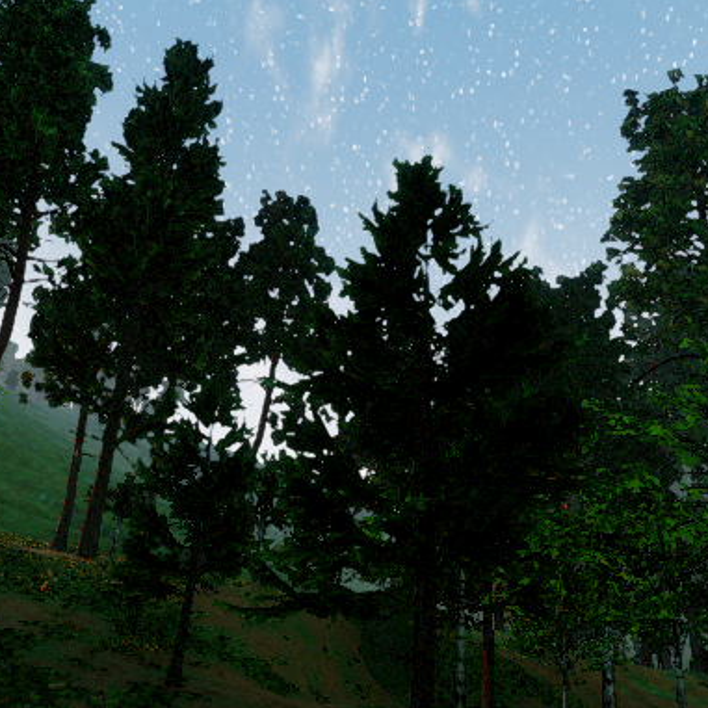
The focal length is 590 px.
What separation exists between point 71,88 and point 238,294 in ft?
48.7

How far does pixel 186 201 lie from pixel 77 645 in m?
23.9

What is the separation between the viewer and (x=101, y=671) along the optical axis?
1476 centimetres

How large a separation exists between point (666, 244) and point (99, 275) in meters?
47.6

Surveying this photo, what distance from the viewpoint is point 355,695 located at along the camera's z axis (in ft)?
78.7

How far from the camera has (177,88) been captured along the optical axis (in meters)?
41.1

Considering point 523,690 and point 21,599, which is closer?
point 21,599

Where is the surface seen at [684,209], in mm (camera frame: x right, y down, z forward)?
(26894, -11505, 53472)

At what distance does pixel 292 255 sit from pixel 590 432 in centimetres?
4002

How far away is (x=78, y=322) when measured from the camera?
28754mm

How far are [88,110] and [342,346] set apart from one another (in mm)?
30009

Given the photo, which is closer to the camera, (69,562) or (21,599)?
(21,599)

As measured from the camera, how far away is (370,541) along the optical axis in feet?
21.8

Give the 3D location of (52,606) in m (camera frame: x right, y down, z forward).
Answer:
(-10.85, 9.10, 19.59)

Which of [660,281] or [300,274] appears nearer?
[300,274]

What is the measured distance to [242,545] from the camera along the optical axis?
620 inches

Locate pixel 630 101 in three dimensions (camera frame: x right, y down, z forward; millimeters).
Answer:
(26849, -24440, 64666)

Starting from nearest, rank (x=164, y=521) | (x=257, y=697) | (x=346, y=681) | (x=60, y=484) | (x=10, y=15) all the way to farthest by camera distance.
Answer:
(x=257, y=697)
(x=164, y=521)
(x=346, y=681)
(x=10, y=15)
(x=60, y=484)

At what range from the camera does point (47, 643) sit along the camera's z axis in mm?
16019

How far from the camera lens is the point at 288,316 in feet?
147

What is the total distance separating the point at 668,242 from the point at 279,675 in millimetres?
50684

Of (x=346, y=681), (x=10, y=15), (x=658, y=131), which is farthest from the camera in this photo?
(x=658, y=131)

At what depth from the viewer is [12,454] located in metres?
54.7
